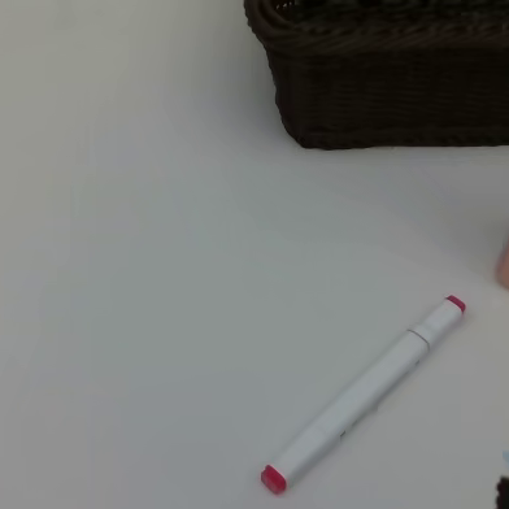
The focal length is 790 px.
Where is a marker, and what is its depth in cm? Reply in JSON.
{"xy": [364, 394], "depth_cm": 38.4}
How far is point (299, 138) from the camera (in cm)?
50.5
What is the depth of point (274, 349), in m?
0.415
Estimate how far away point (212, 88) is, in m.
0.559
